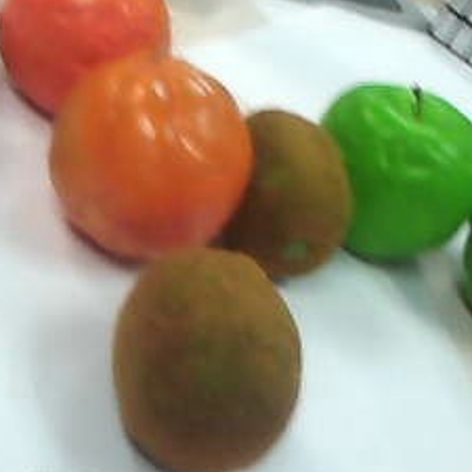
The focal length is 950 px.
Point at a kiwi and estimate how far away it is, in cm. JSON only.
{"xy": [206, 363], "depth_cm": 26.9}
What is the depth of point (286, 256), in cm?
37.3
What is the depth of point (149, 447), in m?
0.282
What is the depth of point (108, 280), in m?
0.354
